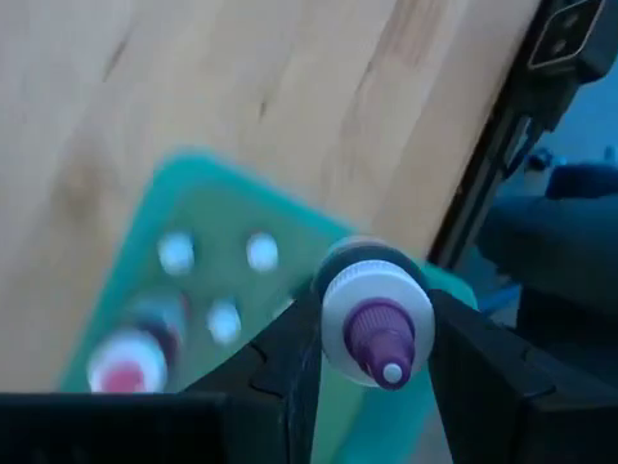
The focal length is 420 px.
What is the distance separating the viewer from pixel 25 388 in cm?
24.5

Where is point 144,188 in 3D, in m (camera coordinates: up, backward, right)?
(0.026, -0.252, -0.098)

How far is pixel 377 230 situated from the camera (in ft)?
0.936

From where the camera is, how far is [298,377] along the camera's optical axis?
0.069 metres

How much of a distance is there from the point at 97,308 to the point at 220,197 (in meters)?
0.098

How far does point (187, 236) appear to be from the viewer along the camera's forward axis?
0.258 m

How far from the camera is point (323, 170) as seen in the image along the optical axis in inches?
10.80

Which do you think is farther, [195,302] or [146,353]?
[195,302]

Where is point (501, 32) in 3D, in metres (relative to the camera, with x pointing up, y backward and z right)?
(0.144, -0.296, 0.139)

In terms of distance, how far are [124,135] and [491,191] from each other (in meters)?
0.248

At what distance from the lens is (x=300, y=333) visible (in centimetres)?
7.9

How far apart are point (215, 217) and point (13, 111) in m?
0.123

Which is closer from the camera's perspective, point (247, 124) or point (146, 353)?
point (146, 353)

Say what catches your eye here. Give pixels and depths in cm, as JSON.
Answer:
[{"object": "green tray", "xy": [196, 213], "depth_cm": 25.9}, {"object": "food coloring bottle", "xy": [372, 326], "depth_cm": 8.6}]

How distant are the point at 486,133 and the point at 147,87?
0.759 feet

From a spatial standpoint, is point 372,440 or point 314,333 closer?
point 314,333

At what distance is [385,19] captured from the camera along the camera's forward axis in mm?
276

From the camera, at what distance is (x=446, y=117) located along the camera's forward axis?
0.291 meters
